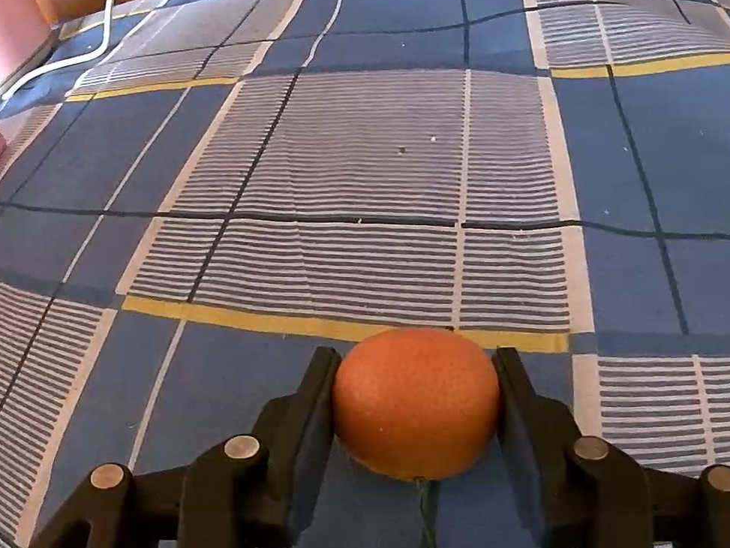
distance camera to the orange ... 9 centimetres
width of the orange ... 4 centimetres
